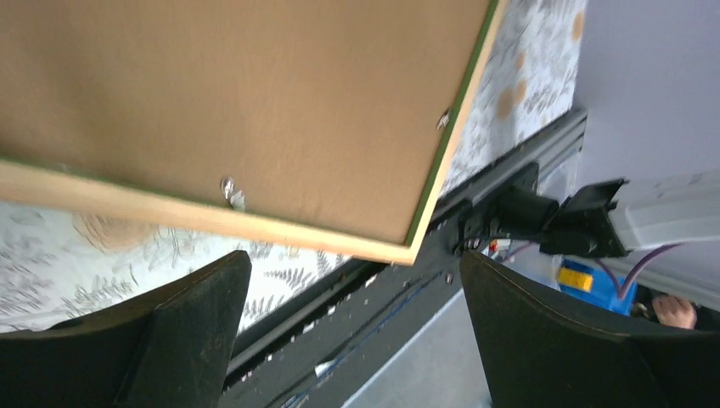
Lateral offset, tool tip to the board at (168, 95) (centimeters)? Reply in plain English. I'd say 9.2 cm to the left.
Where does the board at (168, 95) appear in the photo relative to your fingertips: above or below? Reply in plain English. In the photo, the board at (168, 95) is above the fingertips.
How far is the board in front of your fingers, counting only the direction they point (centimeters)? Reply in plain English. The board is 7.3 cm ahead.
